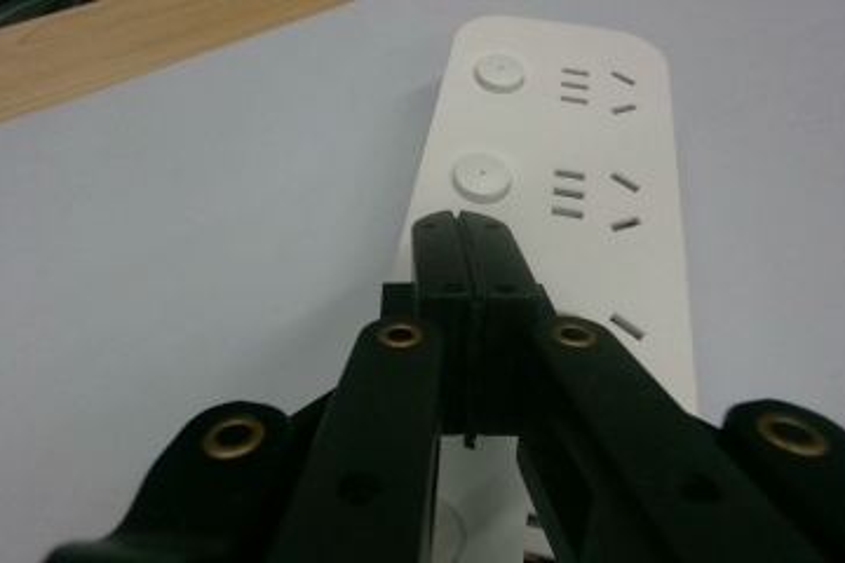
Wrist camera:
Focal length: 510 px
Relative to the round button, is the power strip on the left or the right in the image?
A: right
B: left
A

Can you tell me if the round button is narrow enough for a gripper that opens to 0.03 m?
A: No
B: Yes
B

